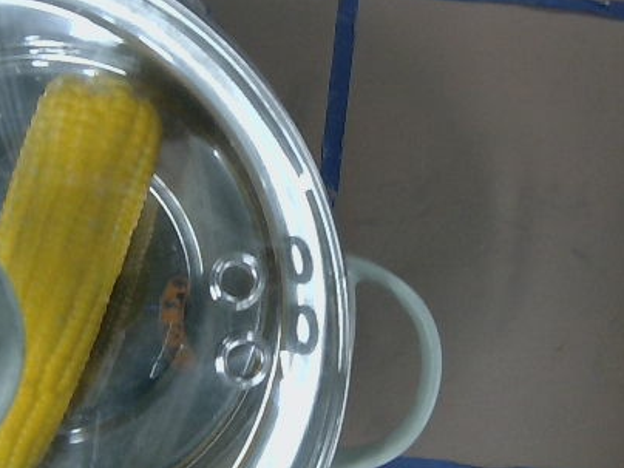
The distance from the camera to the spot at pixel column 91, row 331 comes out to 27.7 centimetres.
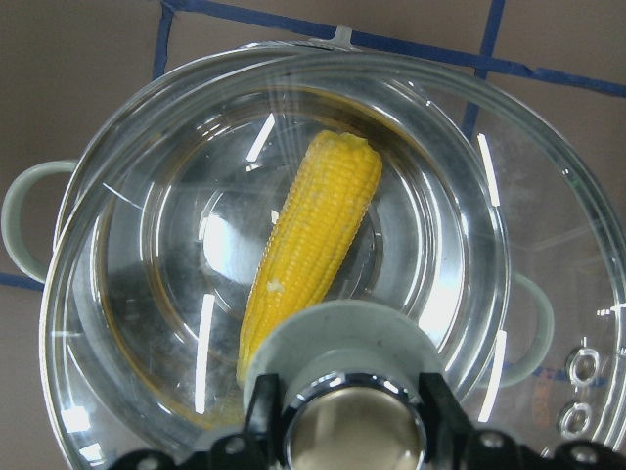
The distance from the camera to the spot at pixel column 114, row 86 comes out to 34.6 centimetres.
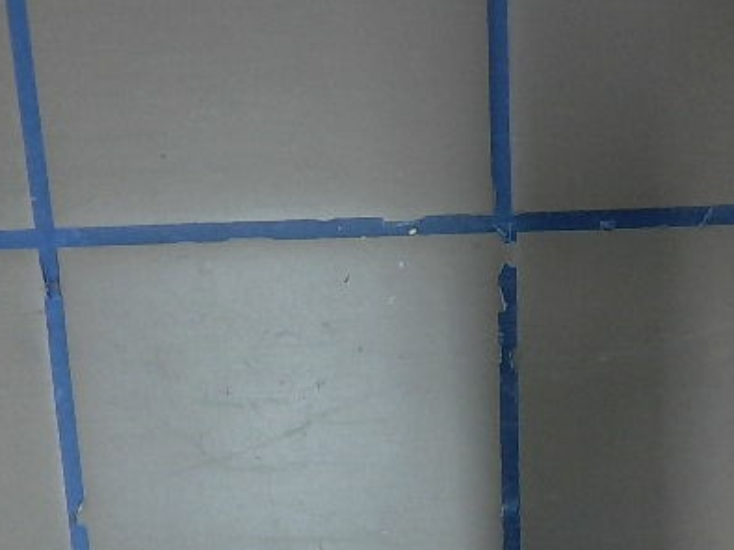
The distance from the camera to the spot at pixel column 121, row 366 comes out to 47.6 centimetres.
